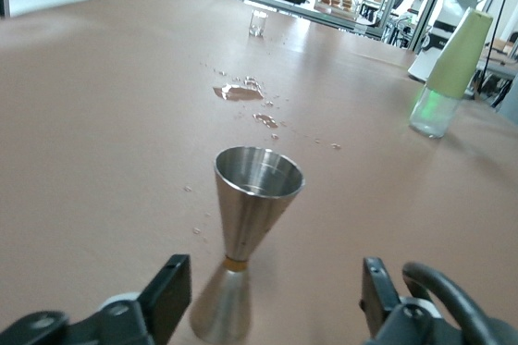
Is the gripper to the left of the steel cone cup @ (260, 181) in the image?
No.
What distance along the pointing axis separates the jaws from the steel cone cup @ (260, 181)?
1.6 in.
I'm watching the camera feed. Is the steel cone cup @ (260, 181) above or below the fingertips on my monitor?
Above.
